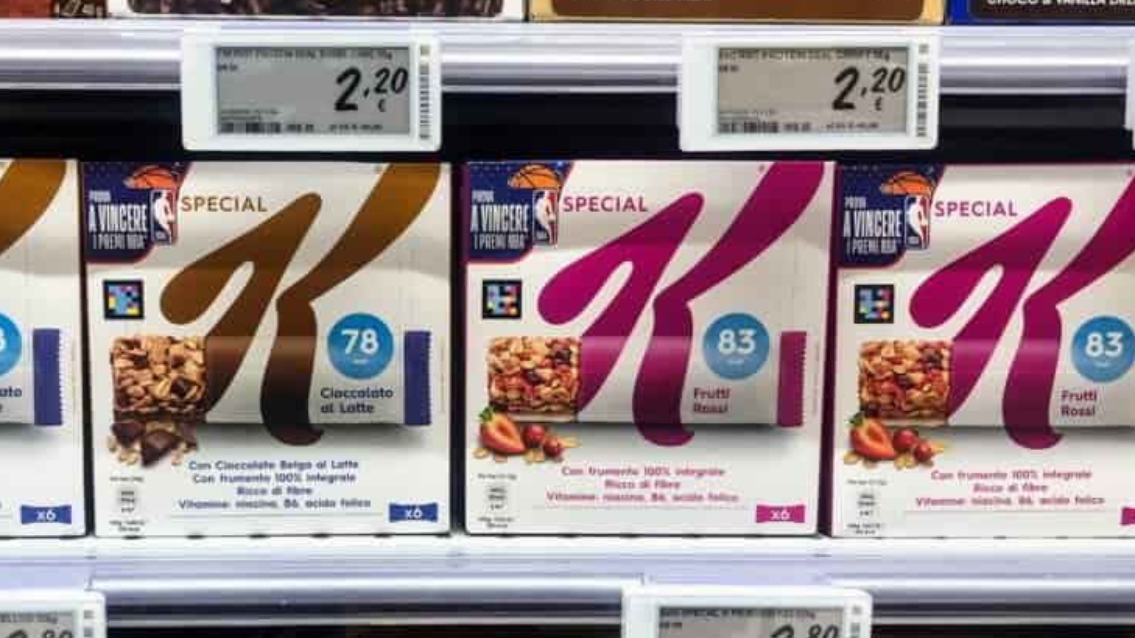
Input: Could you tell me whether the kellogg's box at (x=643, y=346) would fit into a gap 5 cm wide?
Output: No
